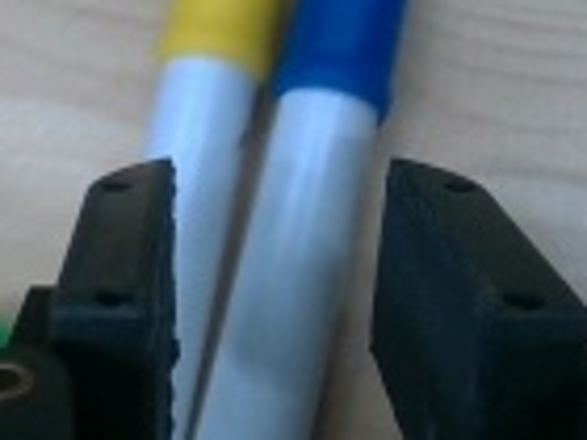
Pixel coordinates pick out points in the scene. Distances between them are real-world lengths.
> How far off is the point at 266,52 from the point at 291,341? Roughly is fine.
Roughly 0.04 m
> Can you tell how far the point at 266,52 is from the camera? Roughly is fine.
Roughly 0.14 m
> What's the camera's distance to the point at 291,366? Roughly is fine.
Roughly 0.12 m
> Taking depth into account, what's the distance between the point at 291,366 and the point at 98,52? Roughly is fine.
Roughly 0.06 m
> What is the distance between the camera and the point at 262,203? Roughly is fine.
Roughly 0.13 m
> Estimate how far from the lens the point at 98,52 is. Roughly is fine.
Roughly 0.15 m
